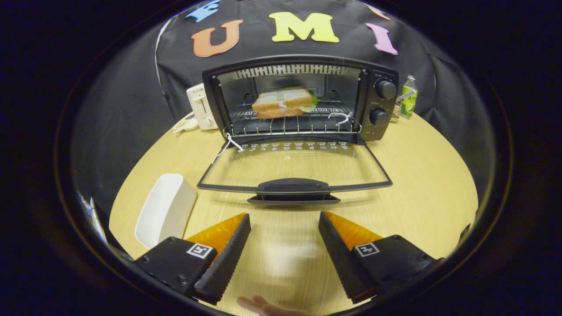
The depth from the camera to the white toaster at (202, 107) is 28.8 cm.
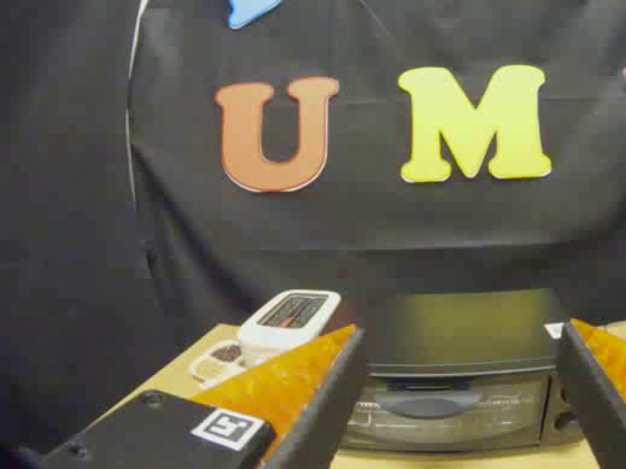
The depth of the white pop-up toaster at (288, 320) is 59.7 cm.
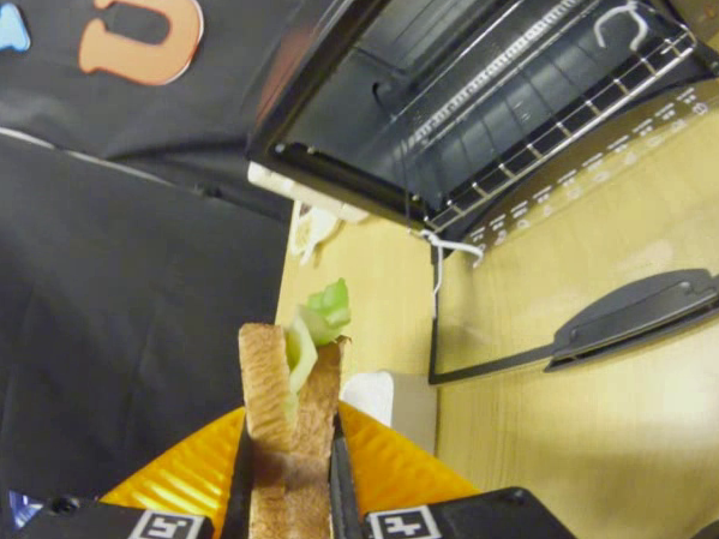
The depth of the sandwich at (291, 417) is 11.2 cm.
